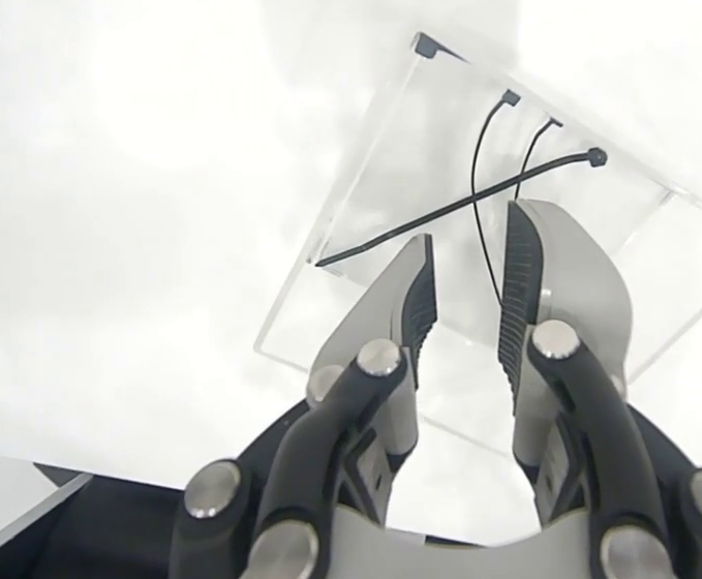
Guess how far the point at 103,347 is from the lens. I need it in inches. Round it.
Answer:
8 inches.
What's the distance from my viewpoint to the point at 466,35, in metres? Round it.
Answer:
0.11 metres.
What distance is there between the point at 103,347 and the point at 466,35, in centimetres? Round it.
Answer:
18 centimetres.
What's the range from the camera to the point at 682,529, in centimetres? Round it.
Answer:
6 centimetres.
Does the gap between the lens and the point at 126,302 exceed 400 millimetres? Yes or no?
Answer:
No.
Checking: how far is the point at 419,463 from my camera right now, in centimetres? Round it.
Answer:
22 centimetres.
